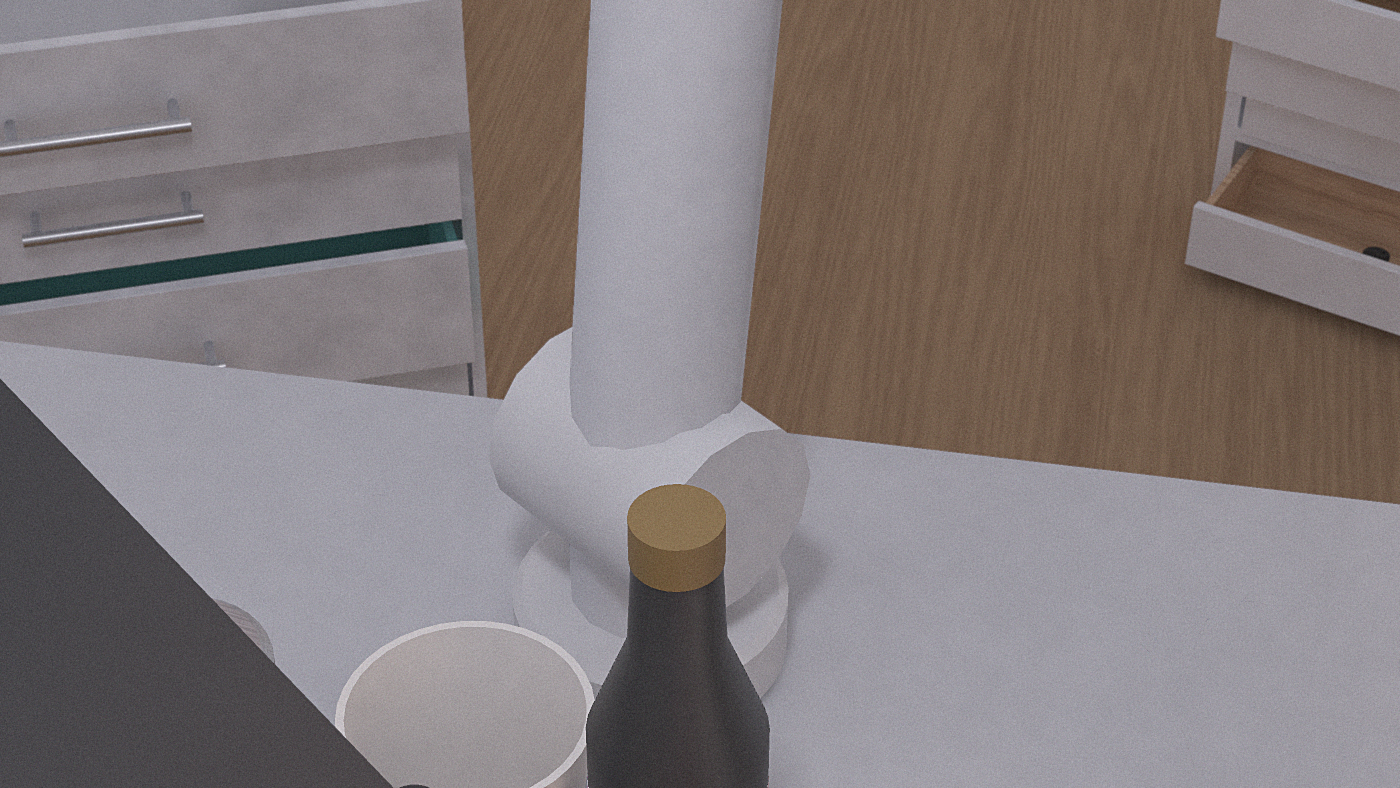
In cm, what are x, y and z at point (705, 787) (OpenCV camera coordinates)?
(0.2, 12.5, 82.3)

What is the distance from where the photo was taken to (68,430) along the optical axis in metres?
1.174

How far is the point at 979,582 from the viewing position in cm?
109.9

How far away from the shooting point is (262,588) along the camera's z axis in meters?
1.095

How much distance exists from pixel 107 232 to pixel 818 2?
4.315 ft

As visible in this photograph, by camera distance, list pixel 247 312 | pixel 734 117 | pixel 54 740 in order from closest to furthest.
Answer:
pixel 54 740 → pixel 734 117 → pixel 247 312

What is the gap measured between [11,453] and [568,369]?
331 mm

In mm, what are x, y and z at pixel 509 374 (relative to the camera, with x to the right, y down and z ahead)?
(-185, -19, 2517)

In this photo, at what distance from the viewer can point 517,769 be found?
0.954 metres

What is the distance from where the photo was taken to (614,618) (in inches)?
40.11

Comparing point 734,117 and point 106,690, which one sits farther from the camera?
point 734,117

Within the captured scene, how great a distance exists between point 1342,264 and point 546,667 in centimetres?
175.8

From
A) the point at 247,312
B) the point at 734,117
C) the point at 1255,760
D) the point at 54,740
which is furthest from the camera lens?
the point at 247,312

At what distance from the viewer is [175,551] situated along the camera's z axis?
3.650 feet

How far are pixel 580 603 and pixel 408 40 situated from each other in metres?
0.880

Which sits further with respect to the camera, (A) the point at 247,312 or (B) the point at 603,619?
(A) the point at 247,312

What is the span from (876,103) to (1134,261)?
384 mm

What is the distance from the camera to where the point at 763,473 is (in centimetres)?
98.0

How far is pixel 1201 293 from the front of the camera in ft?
8.589

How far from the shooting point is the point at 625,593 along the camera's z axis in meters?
1.008

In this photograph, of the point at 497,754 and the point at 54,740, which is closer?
the point at 54,740

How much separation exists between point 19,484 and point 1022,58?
2.375m

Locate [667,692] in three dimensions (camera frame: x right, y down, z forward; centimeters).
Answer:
(-1.0, 9.3, 81.0)
